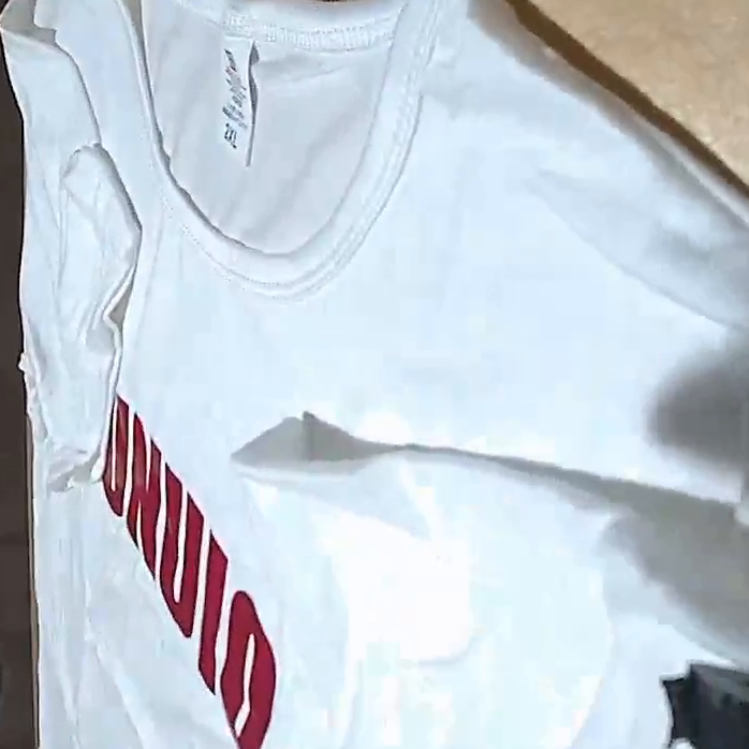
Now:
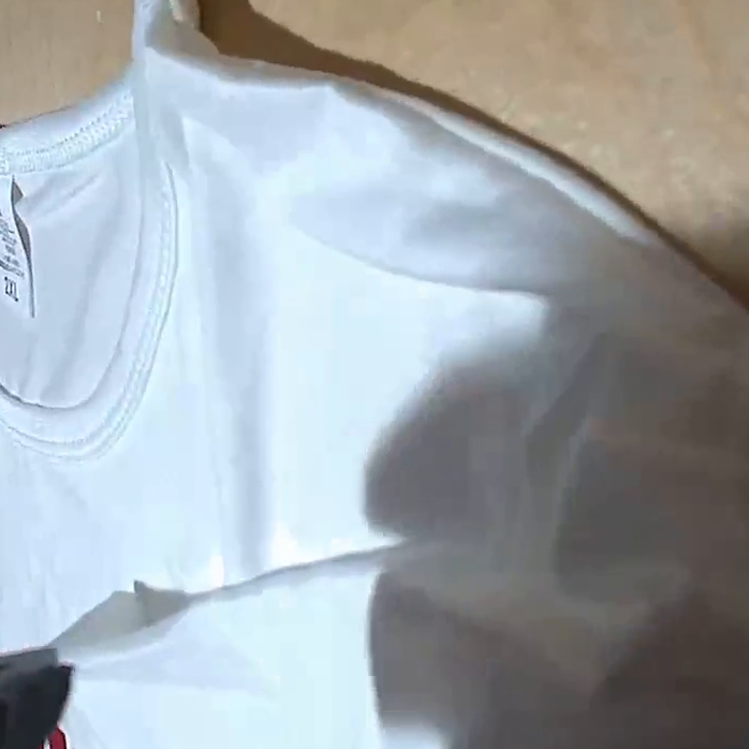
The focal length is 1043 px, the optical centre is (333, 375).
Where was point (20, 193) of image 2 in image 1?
[258, 58]
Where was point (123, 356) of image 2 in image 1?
[332, 230]
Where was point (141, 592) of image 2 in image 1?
[309, 425]
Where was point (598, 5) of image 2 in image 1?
out of view
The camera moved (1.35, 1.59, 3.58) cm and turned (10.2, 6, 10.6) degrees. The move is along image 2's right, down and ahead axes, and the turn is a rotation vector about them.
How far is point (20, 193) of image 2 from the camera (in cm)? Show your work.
In image 1: (258, 58)
Lens distortion: small
With the camera's turn undone = (258, 58) rotated by (-10.2, -6, -10.6) degrees = (113, 277)
Shift in x = 113 - 20 = 93 px
Pixels from centre = 113 - 333 = -220 px
Depth = (focal length × move right - pixels from centre × move ahead) / shift = (1043 × 1.35 - (-220) × 3.58) / 93 = (1408.05 - (-787.6)) / 93 = 2195.65 / 93 = 23.6 cm
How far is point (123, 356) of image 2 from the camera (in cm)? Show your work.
In image 1: (332, 230)
Lens distortion: small
With the camera's turn undone = (332, 230) rotated by (-10.2, -6, -10.6) degrees = (214, 428)
Shift in x = 214 - 123 = 91 px
Pixels from centre = 214 - 333 = -119 px
Depth = (focal length × move right - pixels from centre × move ahead) / shift = (1043 × 1.35 - (-119) × 3.58) / 91 = (1408.05 - (-426.02)) / 91 = 1834.07 / 91 = 20.2 cm
